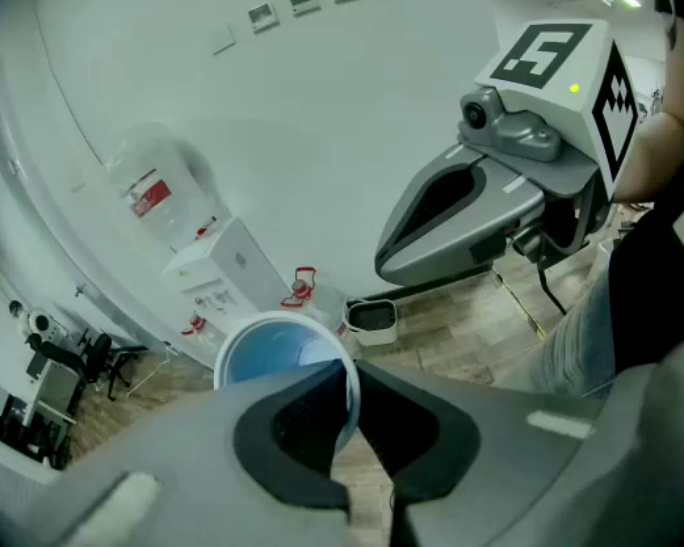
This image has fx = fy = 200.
point [376, 339] distance from lens - 993 millimetres.
measured depth of point [377, 223] - 832 millimetres.
point [183, 278] camera distance - 629 millimetres.
depth at point [192, 168] - 616 millimetres.
sensor-to-point [348, 308] distance - 1064 millimetres.
Euclidean distance point [247, 207] to point [348, 308] - 704 millimetres.
